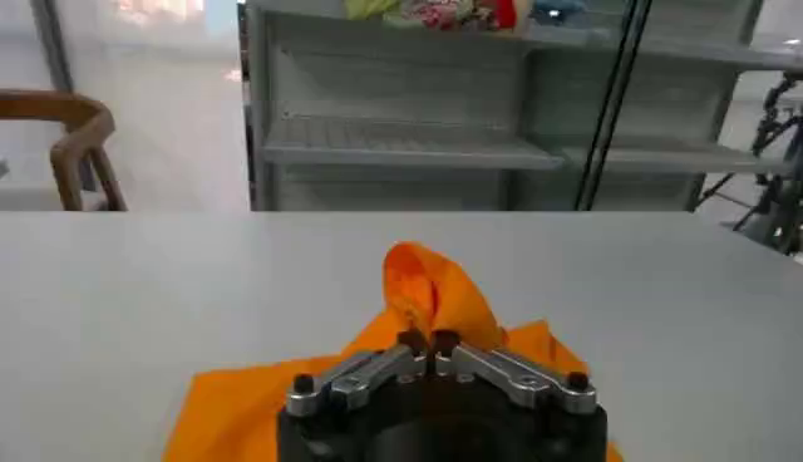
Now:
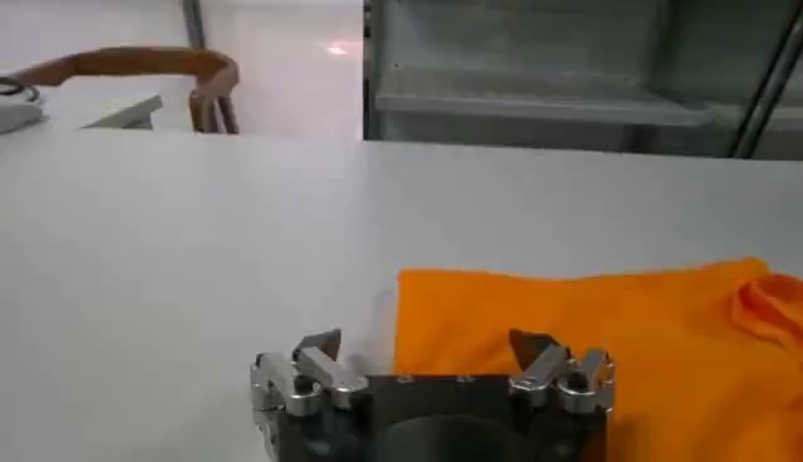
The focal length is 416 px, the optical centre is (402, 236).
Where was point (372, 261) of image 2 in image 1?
[226, 355]
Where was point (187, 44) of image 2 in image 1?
[51, 87]
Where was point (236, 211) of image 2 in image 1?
[86, 310]
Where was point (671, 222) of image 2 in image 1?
[506, 283]
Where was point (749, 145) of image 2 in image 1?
[592, 187]
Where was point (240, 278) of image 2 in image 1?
[80, 392]
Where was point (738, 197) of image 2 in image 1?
[563, 251]
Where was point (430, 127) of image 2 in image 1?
[325, 171]
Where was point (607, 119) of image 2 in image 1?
[482, 165]
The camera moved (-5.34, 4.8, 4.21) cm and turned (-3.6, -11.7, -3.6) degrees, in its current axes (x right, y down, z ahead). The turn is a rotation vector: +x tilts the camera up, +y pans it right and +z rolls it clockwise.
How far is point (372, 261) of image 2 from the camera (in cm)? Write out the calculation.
In image 1: (226, 355)
Lens distortion: small
Corrected for the turn = (226, 355) rotated by (3.6, 11.7, 3.6) degrees = (315, 313)
Parallax in x = 315 - 372 = -57 px
Pixels from centre = 315 - 402 = -87 px
Depth = (focal length * move right - pixels from centre * move ahead) / parallax = (416 * (-5.34) - (-87) * 4.21) / (-57) = (-2221.44 - (-366.27)) / (-57) = -1855.17 / (-57) = 32.5 cm
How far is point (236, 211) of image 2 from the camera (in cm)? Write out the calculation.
In image 1: (86, 310)
Lens distortion: small
Corrected for the turn = (86, 310) rotated by (3.6, 11.7, 3.6) degrees = (202, 261)
Parallax in y = 261 - 211 = 50 px
Pixels from centre = 261 - 236 = 25 px
Depth = (focal length * move down - pixels from centre * move ahead) / parallax = (416 * 4.8 - 25 * 4.21) / 50 = (1996.8 - 105.25) / 50 = 1891.55 / 50 = 37.8 cm
